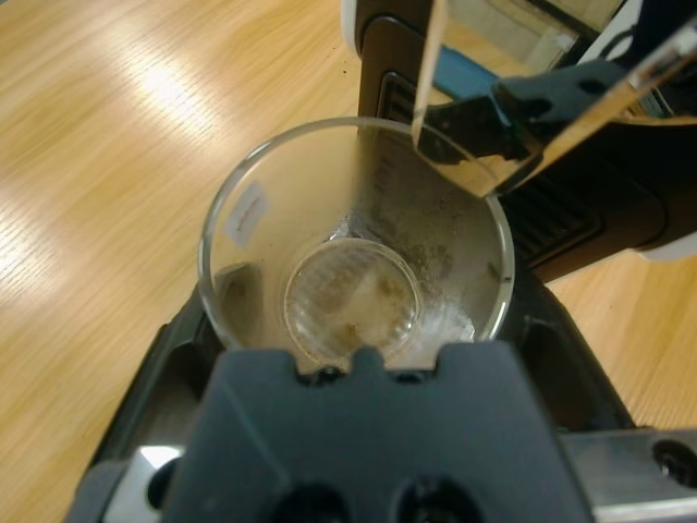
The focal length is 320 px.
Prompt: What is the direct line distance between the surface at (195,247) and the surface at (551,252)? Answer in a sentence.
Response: Taking depth into account, the surface at (195,247) and the surface at (551,252) are 174 mm apart.

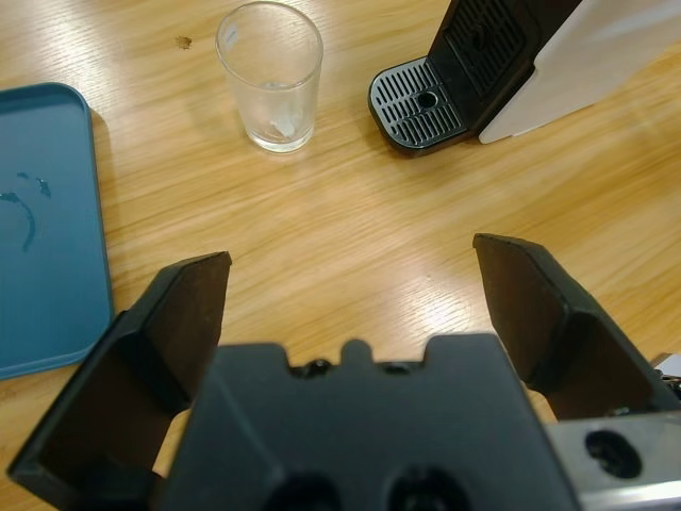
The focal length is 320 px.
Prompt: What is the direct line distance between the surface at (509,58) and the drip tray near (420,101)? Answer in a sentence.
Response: Taking depth into account, the surface at (509,58) and the drip tray near (420,101) are 84 mm apart.

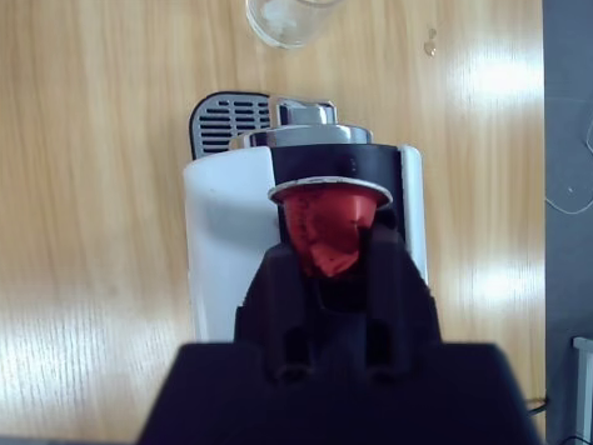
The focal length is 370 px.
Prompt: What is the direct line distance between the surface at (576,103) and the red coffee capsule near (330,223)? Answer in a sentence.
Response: Taking depth into account, the surface at (576,103) and the red coffee capsule near (330,223) are 1813 mm apart.

